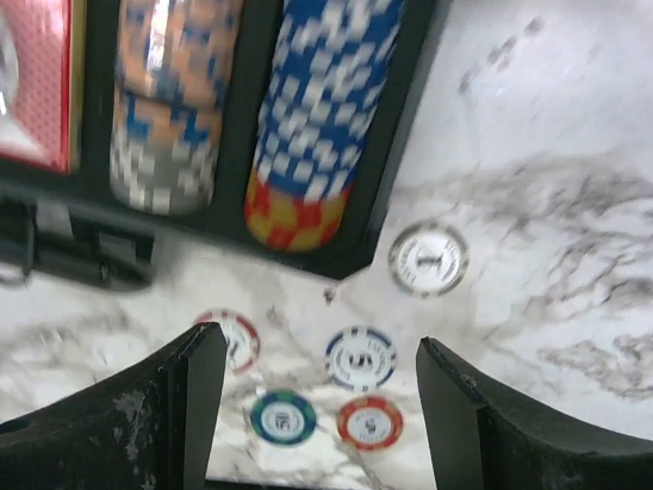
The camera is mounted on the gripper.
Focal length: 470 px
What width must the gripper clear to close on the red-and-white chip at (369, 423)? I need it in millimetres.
40

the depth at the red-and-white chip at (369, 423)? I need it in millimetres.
285

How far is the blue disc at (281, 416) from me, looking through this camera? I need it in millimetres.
284

